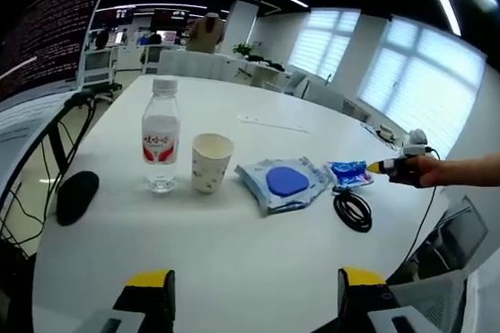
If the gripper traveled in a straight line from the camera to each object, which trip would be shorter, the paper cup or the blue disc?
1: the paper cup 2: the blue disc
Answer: 1: the paper cup
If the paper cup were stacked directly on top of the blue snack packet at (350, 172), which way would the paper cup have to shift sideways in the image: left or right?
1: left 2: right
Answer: 2: right
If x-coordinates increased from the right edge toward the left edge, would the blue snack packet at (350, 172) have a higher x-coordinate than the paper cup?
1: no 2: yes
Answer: 1: no
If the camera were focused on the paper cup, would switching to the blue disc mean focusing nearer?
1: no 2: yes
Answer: 1: no
